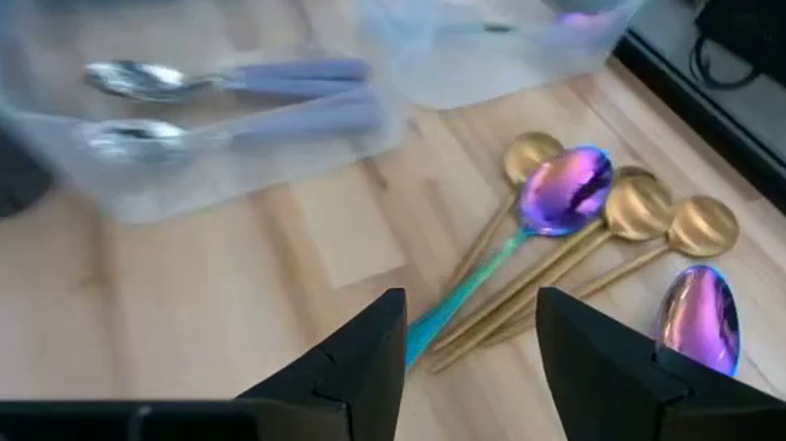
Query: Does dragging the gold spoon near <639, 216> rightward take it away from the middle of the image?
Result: yes
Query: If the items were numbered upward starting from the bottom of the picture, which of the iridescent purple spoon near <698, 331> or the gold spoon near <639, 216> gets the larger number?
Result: the gold spoon
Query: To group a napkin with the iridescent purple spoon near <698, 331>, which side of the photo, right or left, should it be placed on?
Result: right
